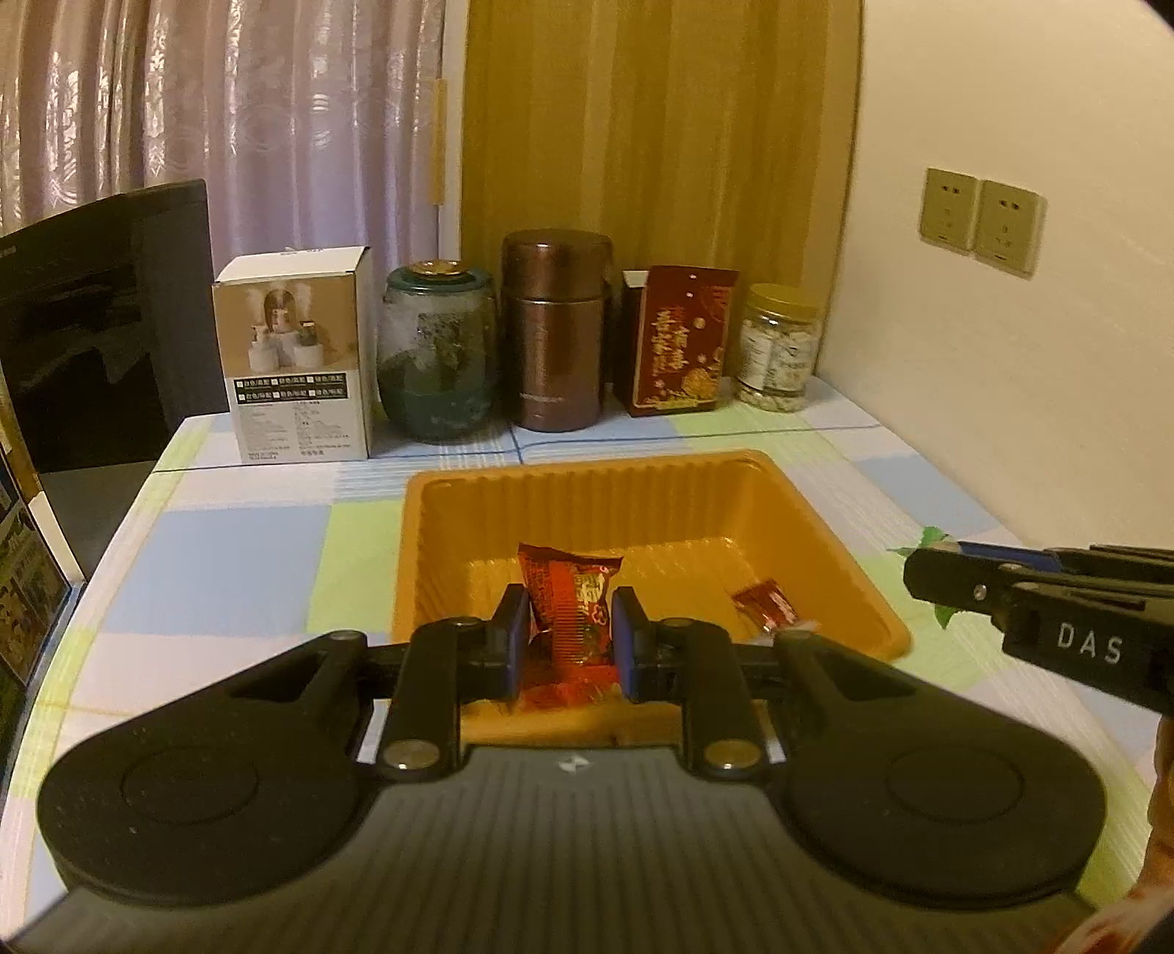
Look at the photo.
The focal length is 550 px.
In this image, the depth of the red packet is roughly 14.7 cm.
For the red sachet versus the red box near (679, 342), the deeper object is the red box.
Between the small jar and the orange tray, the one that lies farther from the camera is the small jar.
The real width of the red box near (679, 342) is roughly 11.8 cm.
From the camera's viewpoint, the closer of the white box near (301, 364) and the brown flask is the white box.
